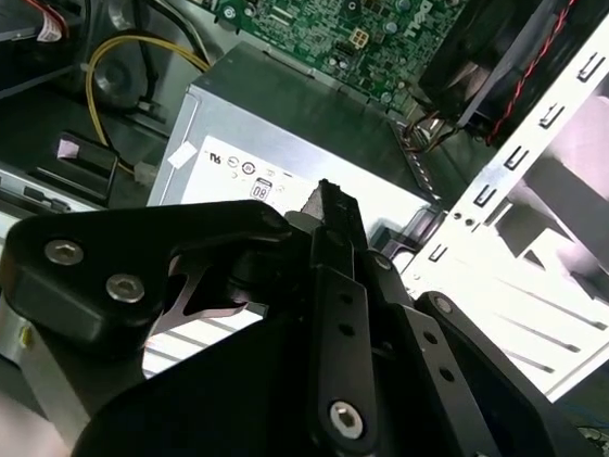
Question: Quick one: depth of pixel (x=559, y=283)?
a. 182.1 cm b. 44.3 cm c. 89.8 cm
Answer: b

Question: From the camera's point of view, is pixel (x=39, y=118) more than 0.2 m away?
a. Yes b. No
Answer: a

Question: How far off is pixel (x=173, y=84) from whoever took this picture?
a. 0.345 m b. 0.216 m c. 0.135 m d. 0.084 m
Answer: a

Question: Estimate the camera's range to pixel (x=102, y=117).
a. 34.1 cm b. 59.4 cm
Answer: a

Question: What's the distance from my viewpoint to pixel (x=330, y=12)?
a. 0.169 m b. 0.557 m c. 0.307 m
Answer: c

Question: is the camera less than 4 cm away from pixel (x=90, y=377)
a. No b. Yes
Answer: a

